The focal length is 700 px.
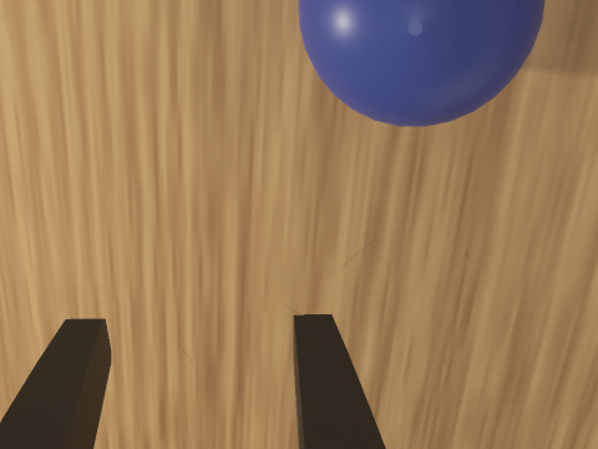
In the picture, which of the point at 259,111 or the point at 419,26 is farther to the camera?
the point at 259,111

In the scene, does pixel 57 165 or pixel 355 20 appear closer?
pixel 355 20

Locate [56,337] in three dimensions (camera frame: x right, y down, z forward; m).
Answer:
(-0.036, 0.017, 0.103)

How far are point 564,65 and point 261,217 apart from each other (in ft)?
0.415

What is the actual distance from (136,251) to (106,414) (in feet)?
0.329

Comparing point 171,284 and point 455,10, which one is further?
point 171,284

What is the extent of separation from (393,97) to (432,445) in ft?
0.633

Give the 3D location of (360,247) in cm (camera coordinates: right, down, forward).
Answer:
(2.5, 0.9, 28.7)

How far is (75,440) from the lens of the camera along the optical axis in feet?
0.294

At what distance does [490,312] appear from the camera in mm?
290

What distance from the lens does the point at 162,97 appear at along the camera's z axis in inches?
10.74

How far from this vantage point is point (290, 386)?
0.324 m

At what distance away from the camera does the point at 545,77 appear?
247 millimetres

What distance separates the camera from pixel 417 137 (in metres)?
0.263

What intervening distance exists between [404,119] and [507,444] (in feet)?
0.602

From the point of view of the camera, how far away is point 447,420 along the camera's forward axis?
12.50 inches

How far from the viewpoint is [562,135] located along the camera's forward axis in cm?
25.4
